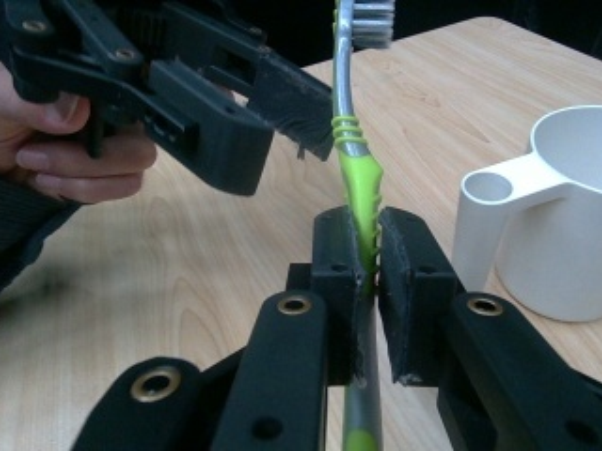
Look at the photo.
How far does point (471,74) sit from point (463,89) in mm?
36
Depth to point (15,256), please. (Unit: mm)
239
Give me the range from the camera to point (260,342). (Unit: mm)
62
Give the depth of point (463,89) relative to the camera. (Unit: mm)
414
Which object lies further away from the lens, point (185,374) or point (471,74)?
point (471,74)
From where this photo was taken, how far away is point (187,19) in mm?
159
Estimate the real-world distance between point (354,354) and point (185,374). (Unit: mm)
33
